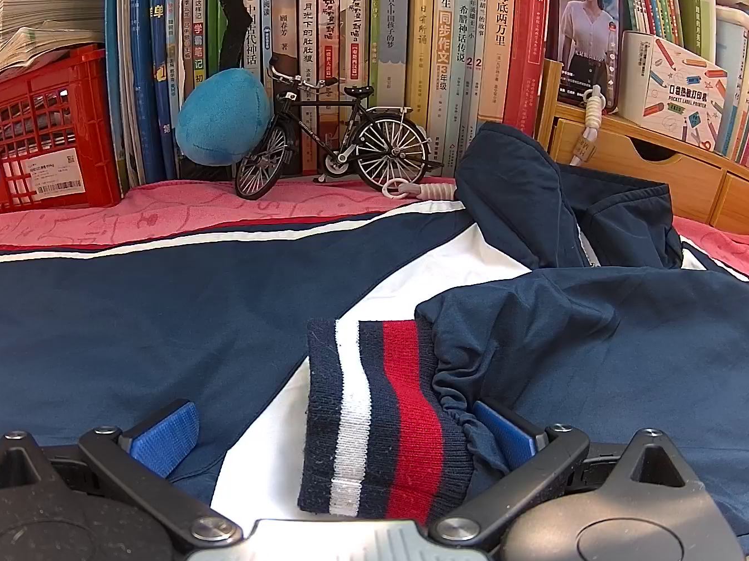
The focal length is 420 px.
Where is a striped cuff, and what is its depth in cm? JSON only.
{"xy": [383, 420], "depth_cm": 11.2}
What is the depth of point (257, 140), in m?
0.284
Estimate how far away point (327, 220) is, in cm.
23.9
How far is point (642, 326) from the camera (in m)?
0.162
